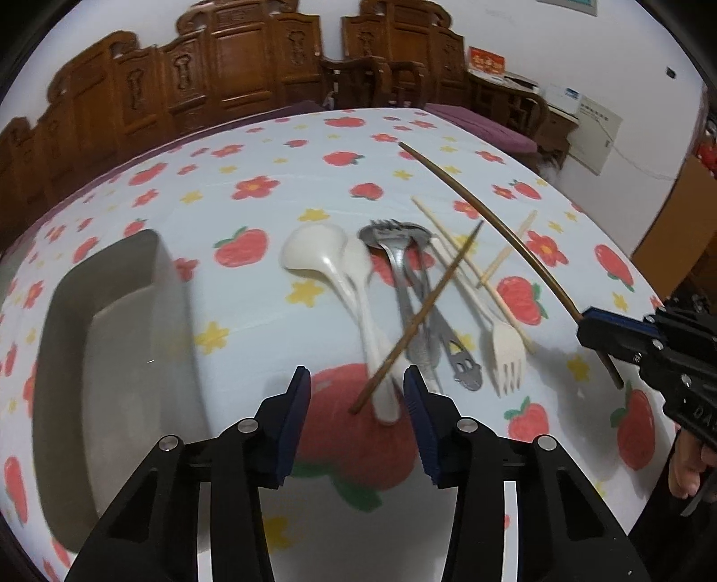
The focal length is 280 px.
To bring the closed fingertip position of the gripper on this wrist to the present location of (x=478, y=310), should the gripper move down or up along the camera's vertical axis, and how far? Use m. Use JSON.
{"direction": "up", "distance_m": 0.030}

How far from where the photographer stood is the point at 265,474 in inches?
2.48

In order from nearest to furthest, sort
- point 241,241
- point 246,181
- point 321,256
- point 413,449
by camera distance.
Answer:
point 413,449 → point 321,256 → point 241,241 → point 246,181

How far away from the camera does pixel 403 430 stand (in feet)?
0.45

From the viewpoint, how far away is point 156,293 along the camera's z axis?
0.401ft

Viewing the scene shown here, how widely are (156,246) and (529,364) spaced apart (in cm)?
27.6

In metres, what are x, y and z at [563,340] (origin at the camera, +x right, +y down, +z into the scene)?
(0.164, 0.029, 0.175)

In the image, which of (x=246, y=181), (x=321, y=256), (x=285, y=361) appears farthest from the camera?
(x=246, y=181)

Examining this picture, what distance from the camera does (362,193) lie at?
275mm

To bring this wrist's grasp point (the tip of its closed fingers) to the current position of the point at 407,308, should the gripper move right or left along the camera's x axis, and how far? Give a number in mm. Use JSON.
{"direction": "right", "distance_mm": 33}

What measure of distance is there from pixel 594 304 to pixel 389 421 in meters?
0.24

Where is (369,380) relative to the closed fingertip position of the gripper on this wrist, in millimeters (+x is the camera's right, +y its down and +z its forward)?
(6, 9, 24)

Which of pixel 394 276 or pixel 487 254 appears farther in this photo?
pixel 487 254

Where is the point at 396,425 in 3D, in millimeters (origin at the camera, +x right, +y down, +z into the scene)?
(21, 66, 140)

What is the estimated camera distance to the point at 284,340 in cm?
16.9

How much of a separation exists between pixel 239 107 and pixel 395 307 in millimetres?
1145

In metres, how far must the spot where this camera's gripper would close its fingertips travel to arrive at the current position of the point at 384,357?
0.04

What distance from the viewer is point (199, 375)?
149mm

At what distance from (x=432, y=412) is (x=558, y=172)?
187.8 cm

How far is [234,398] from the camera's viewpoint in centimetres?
14.4

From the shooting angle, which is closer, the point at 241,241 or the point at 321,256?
the point at 321,256

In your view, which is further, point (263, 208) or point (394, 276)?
point (263, 208)

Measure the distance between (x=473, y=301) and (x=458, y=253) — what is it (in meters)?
0.05

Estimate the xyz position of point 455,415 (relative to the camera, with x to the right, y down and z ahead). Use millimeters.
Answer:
(33, 37, 83)

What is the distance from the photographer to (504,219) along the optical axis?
0.27m

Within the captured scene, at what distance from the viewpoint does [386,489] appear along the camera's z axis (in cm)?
11.8

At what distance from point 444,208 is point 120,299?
1.070 feet
